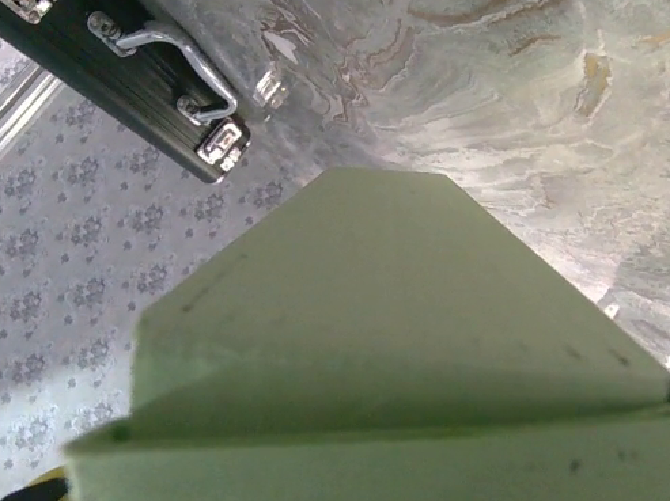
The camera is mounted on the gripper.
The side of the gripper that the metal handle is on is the left.
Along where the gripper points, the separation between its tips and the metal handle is 9.9 inches.
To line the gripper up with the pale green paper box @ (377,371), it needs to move 0.1 inches left.
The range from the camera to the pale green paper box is 2.2 inches.
